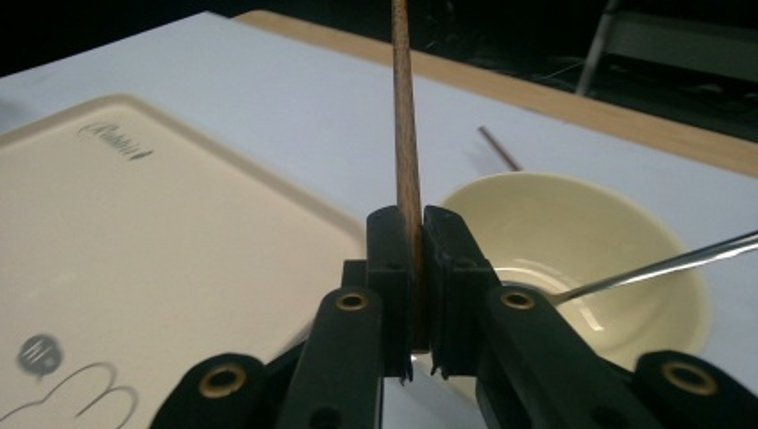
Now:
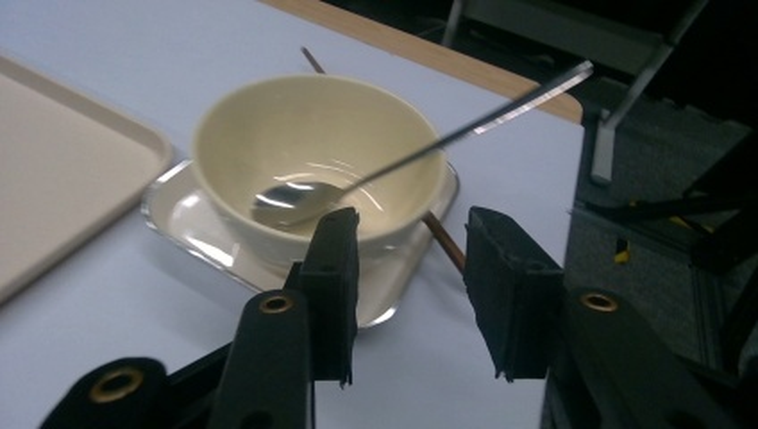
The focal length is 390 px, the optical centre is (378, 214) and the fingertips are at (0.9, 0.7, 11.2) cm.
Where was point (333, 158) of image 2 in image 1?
[538, 257]
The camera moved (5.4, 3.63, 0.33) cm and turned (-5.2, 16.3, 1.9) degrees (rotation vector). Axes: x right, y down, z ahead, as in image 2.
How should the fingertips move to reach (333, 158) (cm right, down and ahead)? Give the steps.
Same point in image 1: (538, 257)
Lens distortion: small
Corrected for the turn = (538, 257) rotated by (5.2, -16.3, -1.9) degrees = (419, 216)
Shift in x = 419 - 333 = 86 px
Pixels from centre = 419 - 378 = 41 px
Depth = (focal length * move right - pixels from centre * move ahead) / shift = (390 * 5.4 - 41 * 0.33) / 86 = (2106 - 13.53) / 86 = 2092.47 / 86 = 24.3 cm
Right of the camera = (x - centre x) * depth / focal length = (333 - 378) * 24.3 / 390 = -2.8 cm
Down from the camera = (y - centre y) * depth / focal length = (158 - 214) * 24.3 / 390 = -3.5 cm
Offset = (right, down, depth) - fingertips = (-2.8, -3.5, 24.3) - (0.9, 0.7, 11.2) = (-3.7, -4.2, 13.1) cm
Between the fingers? no
